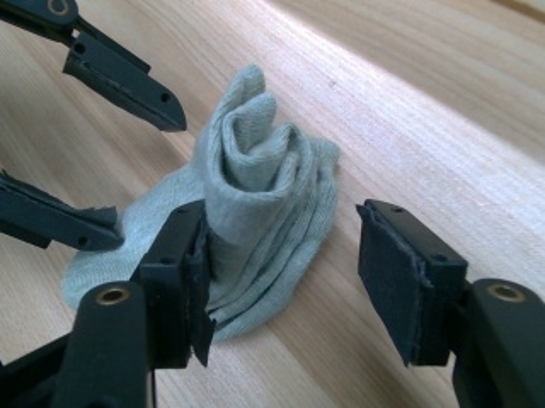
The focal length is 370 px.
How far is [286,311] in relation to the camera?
116 millimetres

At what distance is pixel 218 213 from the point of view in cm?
8.0

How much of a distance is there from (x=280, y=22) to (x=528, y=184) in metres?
0.108

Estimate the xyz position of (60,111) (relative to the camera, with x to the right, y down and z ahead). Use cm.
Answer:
(-9.7, -4.2, 16.3)

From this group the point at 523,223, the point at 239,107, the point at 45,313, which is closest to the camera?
the point at 239,107

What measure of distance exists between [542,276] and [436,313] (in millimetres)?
57

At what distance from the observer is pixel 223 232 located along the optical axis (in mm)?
82

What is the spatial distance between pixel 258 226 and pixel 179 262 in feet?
0.076

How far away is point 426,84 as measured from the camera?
13.0 centimetres

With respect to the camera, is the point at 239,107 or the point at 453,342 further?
the point at 239,107

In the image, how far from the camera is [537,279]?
0.346ft

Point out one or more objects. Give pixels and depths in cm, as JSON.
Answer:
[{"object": "sock", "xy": [261, 211], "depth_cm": 8.1}]

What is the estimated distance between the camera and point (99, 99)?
0.160 metres

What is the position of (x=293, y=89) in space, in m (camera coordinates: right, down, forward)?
(0.008, -0.044, 0.141)

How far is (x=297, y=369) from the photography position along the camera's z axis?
11.0 centimetres

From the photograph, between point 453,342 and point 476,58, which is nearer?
point 453,342

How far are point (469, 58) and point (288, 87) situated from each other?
0.063m

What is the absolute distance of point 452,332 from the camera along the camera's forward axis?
0.069 m
